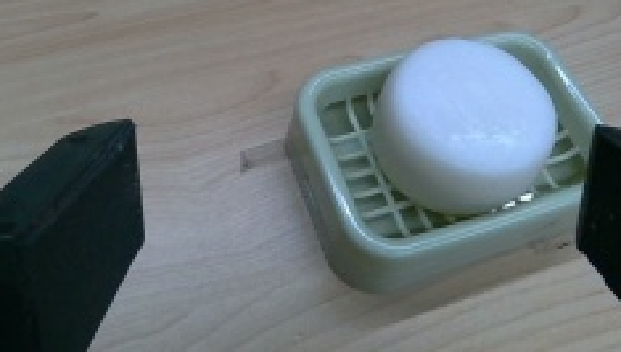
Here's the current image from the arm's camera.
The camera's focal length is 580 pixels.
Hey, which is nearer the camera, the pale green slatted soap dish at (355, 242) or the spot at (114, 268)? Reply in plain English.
When the pale green slatted soap dish at (355, 242) and the spot at (114, 268) are compared by distance to the camera, the closer is the spot at (114, 268).

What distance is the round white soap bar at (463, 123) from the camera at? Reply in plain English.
Relative to the camera, the round white soap bar at (463, 123) sits at a depth of 8 inches.

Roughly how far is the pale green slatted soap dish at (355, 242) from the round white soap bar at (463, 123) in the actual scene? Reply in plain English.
A string stretched from the pale green slatted soap dish at (355, 242) to the round white soap bar at (463, 123) would measure 2 inches.

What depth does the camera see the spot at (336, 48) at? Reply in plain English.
The distance between the lens and the spot at (336, 48) is 11 inches.

